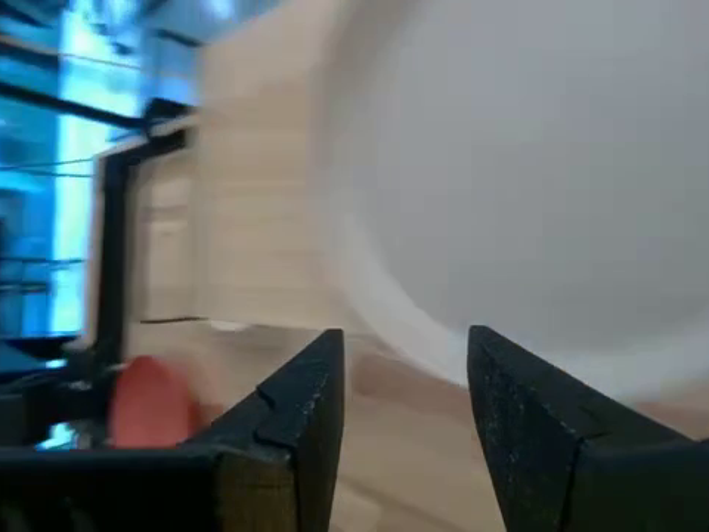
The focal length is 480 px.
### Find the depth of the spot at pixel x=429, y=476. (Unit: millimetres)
approximately 377 millimetres

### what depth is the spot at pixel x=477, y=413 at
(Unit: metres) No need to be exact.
approximately 0.10 metres

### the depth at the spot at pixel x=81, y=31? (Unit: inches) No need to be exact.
approximately 107 inches

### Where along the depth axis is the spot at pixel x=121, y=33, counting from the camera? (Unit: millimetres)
approximately 2766 millimetres

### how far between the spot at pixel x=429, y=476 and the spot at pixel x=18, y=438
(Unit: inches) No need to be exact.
approximately 22 inches

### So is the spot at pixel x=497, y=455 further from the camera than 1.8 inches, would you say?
yes

